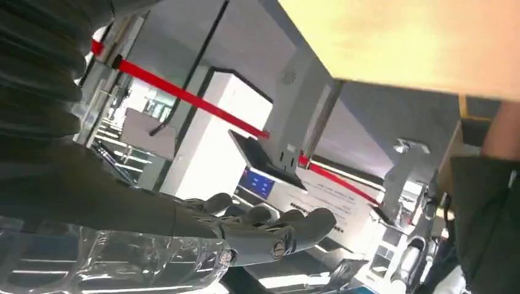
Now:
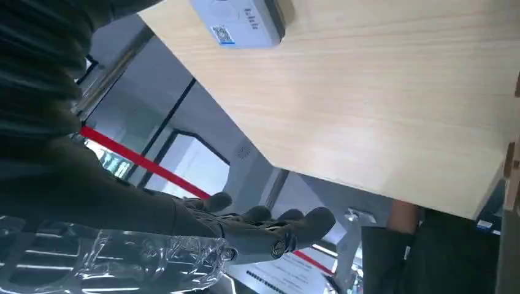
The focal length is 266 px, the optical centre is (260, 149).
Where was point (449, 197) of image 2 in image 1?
out of view
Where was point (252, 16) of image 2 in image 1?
out of view
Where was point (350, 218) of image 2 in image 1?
[399, 150]
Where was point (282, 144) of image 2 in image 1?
[352, 39]
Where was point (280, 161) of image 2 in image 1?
[344, 68]
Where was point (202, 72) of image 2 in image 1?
out of view
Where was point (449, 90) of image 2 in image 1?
out of view
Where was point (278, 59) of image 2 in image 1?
out of view
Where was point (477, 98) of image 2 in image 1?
out of view
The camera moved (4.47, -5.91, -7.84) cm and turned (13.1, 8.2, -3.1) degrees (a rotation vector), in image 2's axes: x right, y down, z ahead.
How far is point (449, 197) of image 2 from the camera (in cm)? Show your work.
Same point in image 1: out of view, so can't triangulate
Depth by eye ≈ 40.8 cm
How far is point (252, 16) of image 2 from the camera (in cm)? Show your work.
Same point in image 1: out of view, so can't triangulate
Depth by eye ≈ 24.4 cm
